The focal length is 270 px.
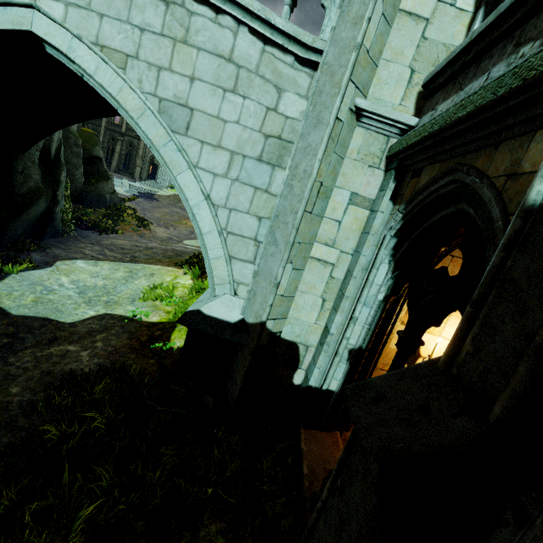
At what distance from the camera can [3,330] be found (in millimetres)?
5641

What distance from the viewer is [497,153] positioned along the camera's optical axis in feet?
7.03

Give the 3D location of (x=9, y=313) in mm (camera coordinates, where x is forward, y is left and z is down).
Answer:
(6117, 5897, 946)

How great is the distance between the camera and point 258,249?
4832mm

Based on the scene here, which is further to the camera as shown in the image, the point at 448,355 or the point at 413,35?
the point at 413,35

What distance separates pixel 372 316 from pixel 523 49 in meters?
3.14

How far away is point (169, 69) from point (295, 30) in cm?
202

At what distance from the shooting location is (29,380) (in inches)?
184

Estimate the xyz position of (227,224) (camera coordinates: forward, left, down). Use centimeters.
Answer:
(476, 77, -83)

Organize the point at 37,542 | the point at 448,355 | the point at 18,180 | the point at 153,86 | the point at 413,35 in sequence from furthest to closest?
the point at 18,180, the point at 153,86, the point at 413,35, the point at 37,542, the point at 448,355

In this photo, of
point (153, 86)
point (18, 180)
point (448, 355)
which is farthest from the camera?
point (18, 180)

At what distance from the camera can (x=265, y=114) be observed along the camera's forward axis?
172 inches

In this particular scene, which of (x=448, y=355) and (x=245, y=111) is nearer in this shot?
(x=448, y=355)

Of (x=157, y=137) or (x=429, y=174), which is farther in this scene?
(x=157, y=137)

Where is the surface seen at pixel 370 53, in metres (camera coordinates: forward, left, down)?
(3.74, -1.36, -2.99)

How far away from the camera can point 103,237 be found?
1355 centimetres

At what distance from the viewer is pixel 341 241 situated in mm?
4473

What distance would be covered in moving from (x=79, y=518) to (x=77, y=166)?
13.1 metres

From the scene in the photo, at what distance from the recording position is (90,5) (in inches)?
163

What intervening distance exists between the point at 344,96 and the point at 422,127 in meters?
1.21

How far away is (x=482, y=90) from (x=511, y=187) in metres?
0.92

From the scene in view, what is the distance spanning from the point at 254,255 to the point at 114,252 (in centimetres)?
919

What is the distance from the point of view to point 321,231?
4.45m
